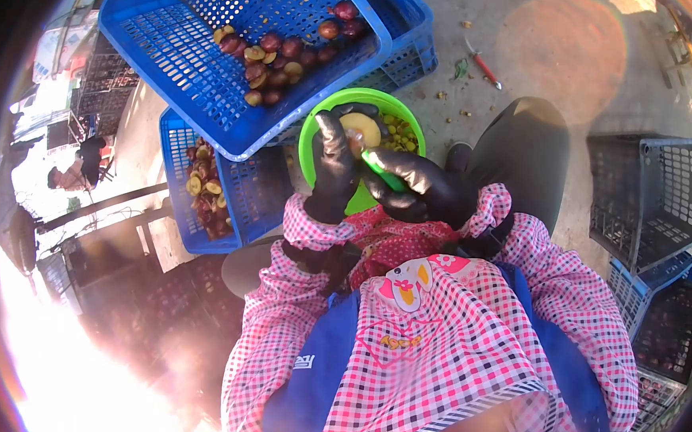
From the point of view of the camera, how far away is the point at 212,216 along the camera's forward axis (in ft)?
2.62

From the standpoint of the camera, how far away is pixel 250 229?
0.72 metres

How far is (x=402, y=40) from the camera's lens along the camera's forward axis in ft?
1.12

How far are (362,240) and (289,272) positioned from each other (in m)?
0.24

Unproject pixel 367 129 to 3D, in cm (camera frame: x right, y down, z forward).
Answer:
(2.4, -10.0, 26.9)

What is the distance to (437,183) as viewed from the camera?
0.26 metres

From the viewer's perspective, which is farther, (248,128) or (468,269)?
(248,128)

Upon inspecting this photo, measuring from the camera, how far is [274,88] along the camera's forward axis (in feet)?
1.78

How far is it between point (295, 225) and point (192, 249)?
0.71m

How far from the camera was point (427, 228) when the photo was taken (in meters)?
0.40

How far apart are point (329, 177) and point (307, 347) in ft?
0.63

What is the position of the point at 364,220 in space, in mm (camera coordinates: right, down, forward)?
(35, 10, 481)

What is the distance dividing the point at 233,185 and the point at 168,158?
1.261 feet

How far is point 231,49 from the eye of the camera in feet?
1.50

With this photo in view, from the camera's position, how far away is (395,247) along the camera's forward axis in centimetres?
36.4

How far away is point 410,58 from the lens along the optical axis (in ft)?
1.45

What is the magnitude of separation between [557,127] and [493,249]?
19.4 centimetres

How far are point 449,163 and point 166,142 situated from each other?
98.1 cm

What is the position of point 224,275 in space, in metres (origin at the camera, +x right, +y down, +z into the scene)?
(-0.278, 0.134, 0.491)

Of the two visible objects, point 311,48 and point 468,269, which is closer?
point 468,269
